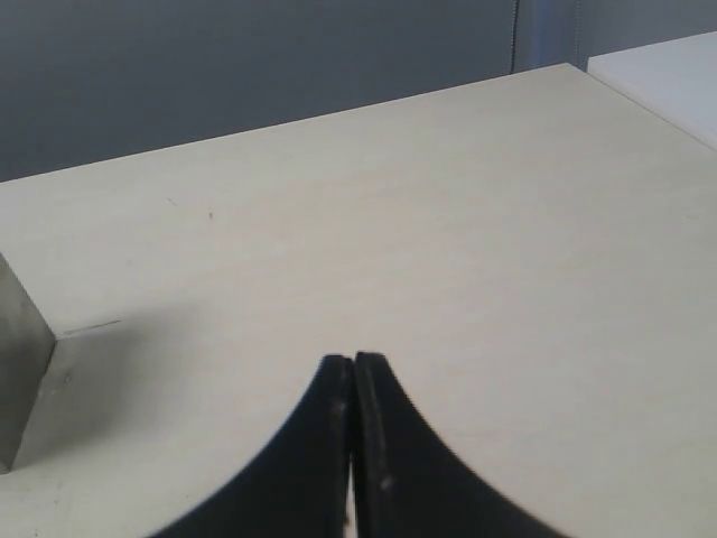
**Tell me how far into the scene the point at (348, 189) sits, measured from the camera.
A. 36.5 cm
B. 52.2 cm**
B

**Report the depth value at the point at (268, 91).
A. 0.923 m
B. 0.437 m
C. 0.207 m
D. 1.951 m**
A

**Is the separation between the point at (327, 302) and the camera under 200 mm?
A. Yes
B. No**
B

